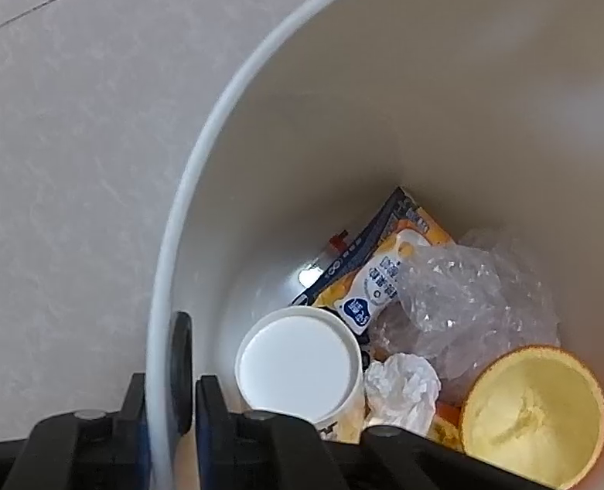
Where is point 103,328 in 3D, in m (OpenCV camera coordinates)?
(-0.133, 0.057, 0.374)

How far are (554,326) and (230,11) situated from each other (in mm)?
328

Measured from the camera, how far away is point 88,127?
1.301ft

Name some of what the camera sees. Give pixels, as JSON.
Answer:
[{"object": "bin", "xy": [532, 104]}]

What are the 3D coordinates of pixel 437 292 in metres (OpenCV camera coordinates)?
(0.069, 0.023, 0.286)

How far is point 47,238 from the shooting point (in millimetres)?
378

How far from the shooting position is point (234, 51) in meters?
0.43

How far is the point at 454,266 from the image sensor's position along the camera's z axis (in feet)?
0.94

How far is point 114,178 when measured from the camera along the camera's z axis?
394 millimetres

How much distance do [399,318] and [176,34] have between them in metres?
0.28

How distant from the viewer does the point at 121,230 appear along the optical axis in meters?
0.39

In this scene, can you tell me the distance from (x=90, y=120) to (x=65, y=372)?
7.21 inches

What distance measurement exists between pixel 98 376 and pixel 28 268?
0.299 feet

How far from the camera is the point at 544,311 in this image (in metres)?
0.29

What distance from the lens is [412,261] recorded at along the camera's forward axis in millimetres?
289
